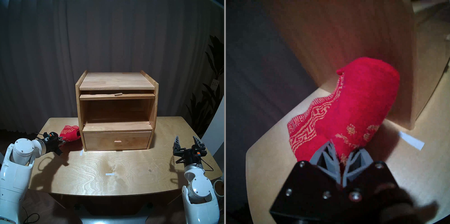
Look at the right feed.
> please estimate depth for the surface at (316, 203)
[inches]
1.9 inches
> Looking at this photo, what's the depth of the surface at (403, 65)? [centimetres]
10.1 centimetres
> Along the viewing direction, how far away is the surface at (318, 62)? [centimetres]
23.9 centimetres
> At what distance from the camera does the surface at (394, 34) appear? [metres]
0.082 metres
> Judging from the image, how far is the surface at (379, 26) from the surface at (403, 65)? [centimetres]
4.5 centimetres
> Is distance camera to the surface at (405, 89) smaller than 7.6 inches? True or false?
True
